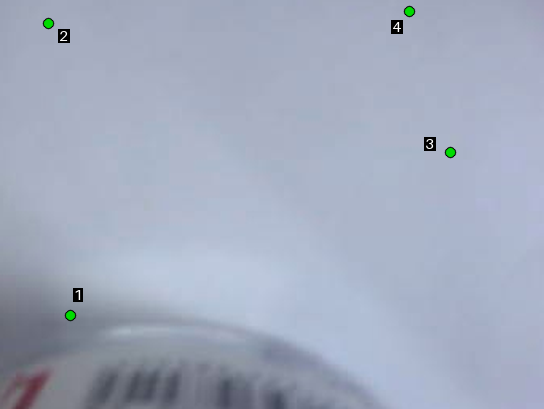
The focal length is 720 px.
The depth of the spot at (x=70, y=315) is 3.7 inches.
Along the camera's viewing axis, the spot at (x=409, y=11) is 3.6 inches out.
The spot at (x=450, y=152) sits 3.7 inches from the camera.
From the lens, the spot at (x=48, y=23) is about 3.5 inches away.
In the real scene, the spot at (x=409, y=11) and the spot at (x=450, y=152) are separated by 0.7 inches, point to point.
